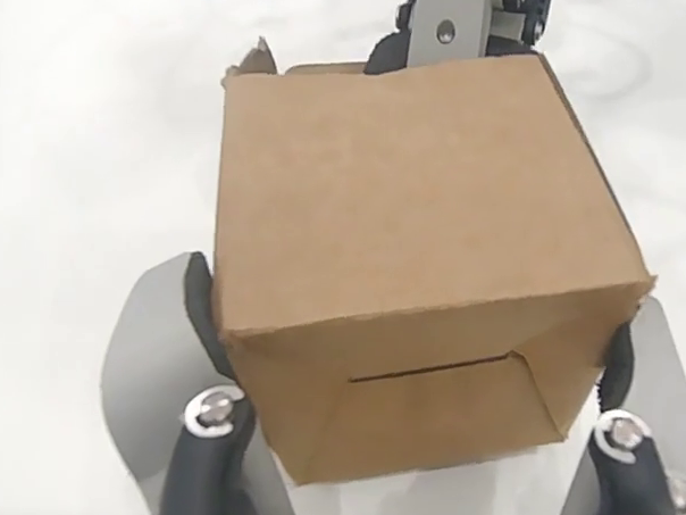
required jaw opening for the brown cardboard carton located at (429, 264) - 8.2 centimetres
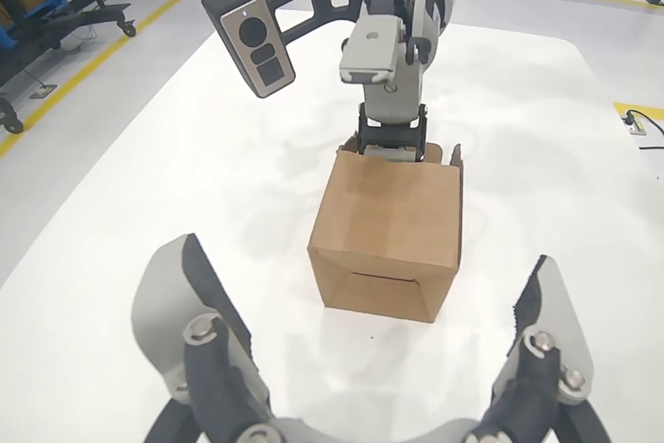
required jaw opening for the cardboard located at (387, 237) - 8.1 centimetres
